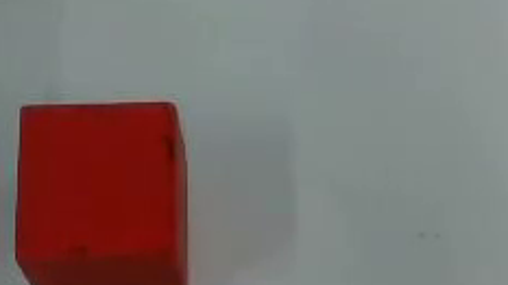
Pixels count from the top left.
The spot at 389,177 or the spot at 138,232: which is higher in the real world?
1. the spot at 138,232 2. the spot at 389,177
1. the spot at 138,232
